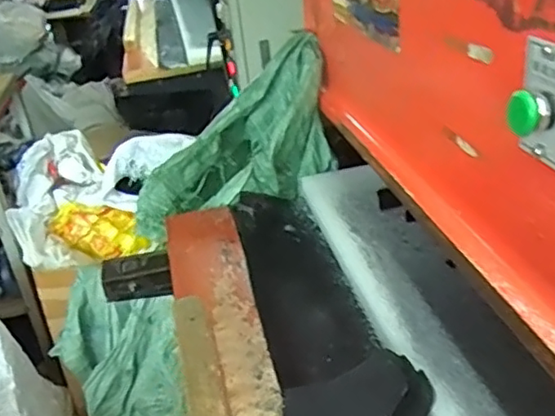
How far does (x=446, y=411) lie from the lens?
1.999ft

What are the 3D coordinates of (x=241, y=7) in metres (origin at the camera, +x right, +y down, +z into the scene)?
(-0.089, -0.493, 1.550)

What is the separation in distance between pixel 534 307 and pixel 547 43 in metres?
0.21

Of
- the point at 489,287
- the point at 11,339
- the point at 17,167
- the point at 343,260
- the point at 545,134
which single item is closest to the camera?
the point at 545,134

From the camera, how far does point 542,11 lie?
45.1cm

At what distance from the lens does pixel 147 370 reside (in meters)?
1.69

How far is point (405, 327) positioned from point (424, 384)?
0.324 feet

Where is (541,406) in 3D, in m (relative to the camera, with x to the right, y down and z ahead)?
(0.256, 0.192, 0.603)

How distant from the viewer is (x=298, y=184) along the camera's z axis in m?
1.13

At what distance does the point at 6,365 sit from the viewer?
5.467 ft

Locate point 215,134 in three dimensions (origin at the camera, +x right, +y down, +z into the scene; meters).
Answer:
(-0.109, -0.128, 1.099)

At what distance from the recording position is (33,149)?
6.248 feet

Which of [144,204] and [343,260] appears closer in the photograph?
[343,260]

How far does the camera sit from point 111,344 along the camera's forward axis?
5.566 feet

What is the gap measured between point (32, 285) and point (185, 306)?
113.2 centimetres

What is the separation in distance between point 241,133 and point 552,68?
0.74 meters

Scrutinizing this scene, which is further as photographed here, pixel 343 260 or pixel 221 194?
pixel 221 194

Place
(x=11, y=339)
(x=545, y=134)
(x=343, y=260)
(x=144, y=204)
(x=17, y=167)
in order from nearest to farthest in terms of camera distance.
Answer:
1. (x=545, y=134)
2. (x=343, y=260)
3. (x=144, y=204)
4. (x=11, y=339)
5. (x=17, y=167)

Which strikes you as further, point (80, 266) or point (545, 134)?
point (80, 266)

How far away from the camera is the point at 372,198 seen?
99.0 centimetres

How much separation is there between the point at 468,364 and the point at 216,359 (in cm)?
27.4

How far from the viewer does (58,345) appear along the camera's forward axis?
170.8 cm

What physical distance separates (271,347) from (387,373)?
16.0 centimetres
